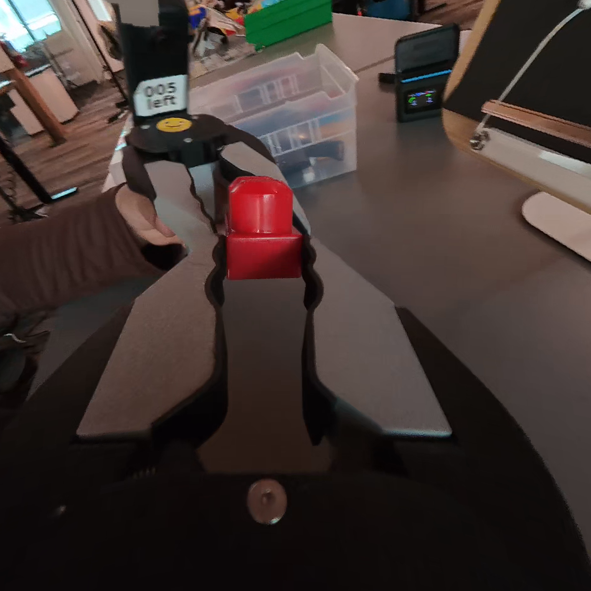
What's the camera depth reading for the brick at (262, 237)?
approximately 5 in
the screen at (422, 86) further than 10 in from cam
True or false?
true
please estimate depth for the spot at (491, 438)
approximately 3 in
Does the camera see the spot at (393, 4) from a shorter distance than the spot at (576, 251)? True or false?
false
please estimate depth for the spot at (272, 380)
approximately 10 in
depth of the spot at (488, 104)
approximately 9 in
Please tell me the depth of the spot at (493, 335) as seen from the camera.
approximately 9 in
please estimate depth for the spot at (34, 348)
approximately 57 in
